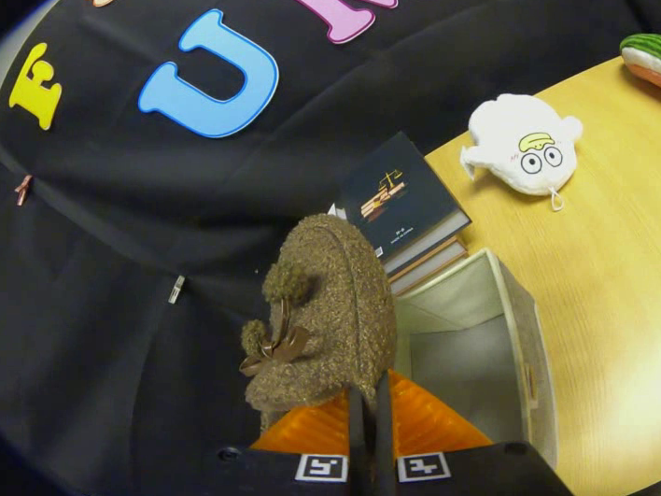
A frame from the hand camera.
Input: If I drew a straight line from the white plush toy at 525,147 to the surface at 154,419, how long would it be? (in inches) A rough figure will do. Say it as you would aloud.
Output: Forty-three inches.
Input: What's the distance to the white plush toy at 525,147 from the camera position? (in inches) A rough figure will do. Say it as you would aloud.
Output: Thirteen inches.
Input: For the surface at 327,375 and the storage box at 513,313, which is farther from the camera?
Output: The storage box at 513,313.
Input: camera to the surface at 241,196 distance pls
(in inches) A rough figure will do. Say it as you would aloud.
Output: Thirty-two inches.
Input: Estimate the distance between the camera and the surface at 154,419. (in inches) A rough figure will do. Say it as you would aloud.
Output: Twenty-five inches.
